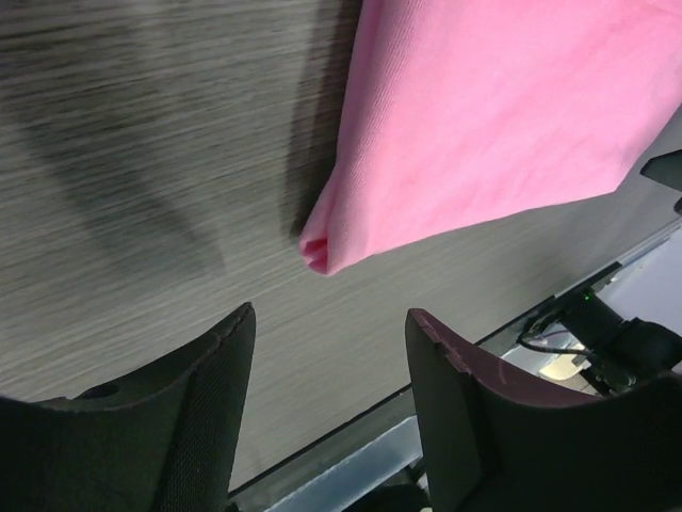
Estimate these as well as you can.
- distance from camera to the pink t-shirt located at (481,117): 15.8cm
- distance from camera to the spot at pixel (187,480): 7.8cm
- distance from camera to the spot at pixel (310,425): 35.5cm
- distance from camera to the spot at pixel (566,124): 19.8cm
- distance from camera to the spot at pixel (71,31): 8.3cm
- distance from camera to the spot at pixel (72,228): 11.3cm
